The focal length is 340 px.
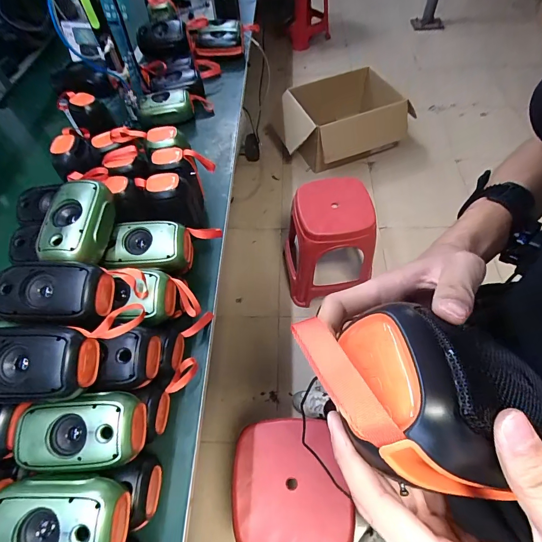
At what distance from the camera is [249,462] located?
827mm

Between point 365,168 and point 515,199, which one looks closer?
point 515,199

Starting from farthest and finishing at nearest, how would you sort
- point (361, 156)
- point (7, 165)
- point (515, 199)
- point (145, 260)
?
point (361, 156)
point (7, 165)
point (145, 260)
point (515, 199)

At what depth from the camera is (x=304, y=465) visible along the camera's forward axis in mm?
812

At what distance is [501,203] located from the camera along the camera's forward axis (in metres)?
0.31

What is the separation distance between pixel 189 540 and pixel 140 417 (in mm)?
882

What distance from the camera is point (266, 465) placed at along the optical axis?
0.82m

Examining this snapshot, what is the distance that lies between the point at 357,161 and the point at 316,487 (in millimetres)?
2150

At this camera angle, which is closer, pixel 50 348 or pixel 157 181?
pixel 50 348

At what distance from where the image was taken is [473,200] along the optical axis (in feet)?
1.07

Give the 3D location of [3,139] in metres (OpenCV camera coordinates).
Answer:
(-1.017, -0.502, 1.285)

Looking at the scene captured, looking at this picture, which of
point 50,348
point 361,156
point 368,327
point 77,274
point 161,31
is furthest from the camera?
point 361,156

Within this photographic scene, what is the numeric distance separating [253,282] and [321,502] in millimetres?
1073

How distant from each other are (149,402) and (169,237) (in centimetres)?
28.4

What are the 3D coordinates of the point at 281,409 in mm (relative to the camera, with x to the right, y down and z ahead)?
(42, 545, 1329)

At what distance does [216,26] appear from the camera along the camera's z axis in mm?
1409

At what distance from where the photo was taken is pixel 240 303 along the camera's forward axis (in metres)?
1.63

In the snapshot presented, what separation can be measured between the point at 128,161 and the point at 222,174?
0.891 ft

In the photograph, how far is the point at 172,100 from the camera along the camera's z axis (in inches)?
40.65

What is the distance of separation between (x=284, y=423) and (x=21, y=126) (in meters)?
1.39

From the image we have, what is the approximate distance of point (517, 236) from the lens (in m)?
0.31

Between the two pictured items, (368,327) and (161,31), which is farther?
(161,31)

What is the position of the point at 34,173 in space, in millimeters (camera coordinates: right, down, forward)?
(-970, -402, 1389)
